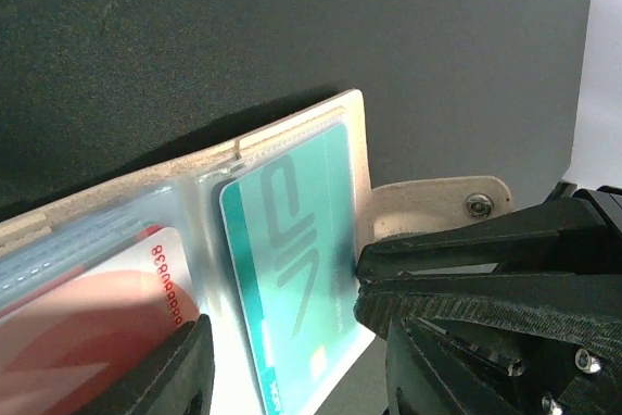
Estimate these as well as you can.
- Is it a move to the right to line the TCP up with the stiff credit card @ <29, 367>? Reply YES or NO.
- NO.
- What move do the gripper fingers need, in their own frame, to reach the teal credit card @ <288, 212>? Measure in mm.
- 4mm left; 17mm up; 32mm forward.
